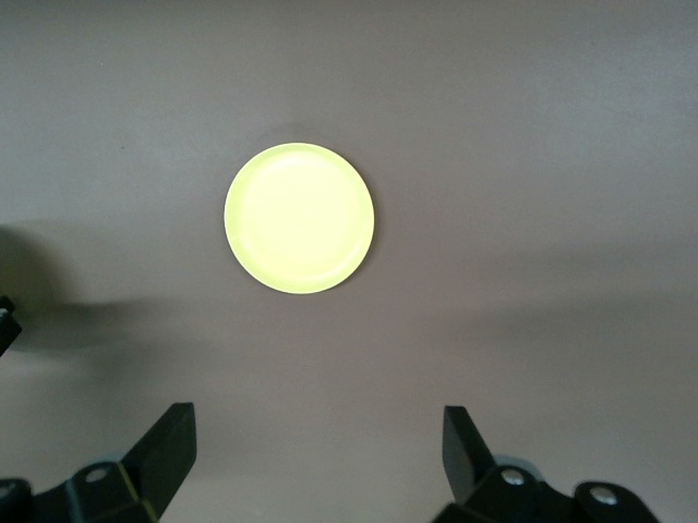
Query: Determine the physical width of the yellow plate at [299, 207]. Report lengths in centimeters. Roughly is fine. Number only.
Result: 19
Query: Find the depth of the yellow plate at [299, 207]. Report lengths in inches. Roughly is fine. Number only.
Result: 21
